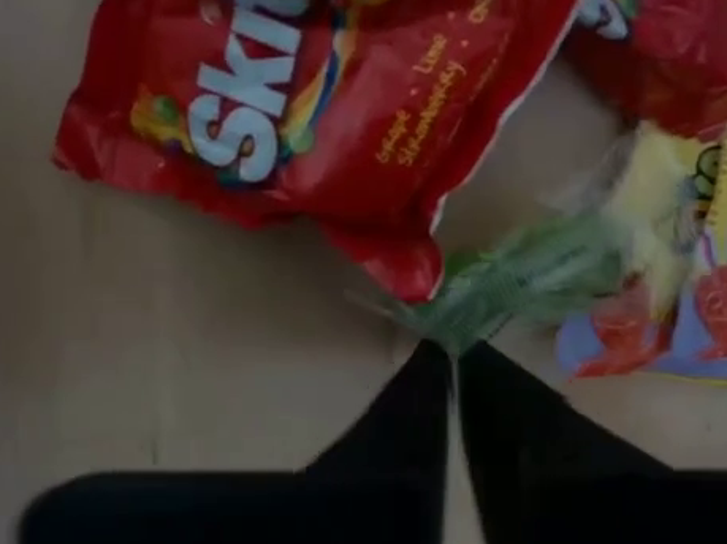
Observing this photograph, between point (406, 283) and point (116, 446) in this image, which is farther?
point (116, 446)

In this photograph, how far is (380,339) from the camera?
0.113 m

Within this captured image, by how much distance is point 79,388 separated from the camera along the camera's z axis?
10.3cm

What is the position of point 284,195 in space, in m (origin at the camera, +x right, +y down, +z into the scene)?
(-0.012, -0.012, 0.081)

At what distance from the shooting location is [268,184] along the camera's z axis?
0.266 ft

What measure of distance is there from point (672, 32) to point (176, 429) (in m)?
0.123

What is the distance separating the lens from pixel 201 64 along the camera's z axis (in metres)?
0.076

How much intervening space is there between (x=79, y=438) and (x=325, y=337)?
0.053m

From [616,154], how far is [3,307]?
4.89 inches

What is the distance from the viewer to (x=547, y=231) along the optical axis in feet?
0.353

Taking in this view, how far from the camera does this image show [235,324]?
0.347ft

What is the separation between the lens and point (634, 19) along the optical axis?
8.3 centimetres

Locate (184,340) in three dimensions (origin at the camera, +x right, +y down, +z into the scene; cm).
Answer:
(-3.5, 1.4, 10.5)

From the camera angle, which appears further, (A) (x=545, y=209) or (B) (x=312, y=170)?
(A) (x=545, y=209)

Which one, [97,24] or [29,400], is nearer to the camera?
[97,24]

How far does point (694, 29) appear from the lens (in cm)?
8.8

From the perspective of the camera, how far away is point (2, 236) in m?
0.092

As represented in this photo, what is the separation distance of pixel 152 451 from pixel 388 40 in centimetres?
9.4

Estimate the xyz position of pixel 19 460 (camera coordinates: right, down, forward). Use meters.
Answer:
(-0.068, 0.038, 0.105)
